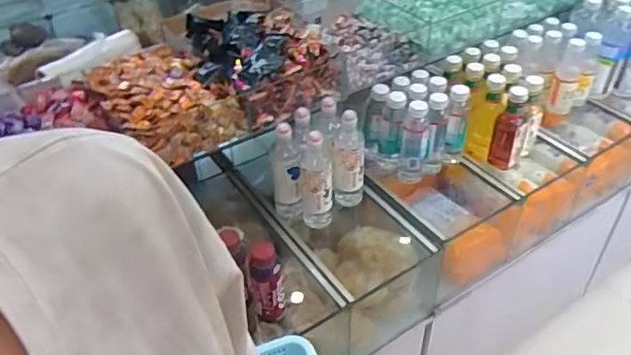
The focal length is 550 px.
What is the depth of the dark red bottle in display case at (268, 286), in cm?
95.3
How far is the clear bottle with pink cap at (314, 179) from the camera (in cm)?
113.0
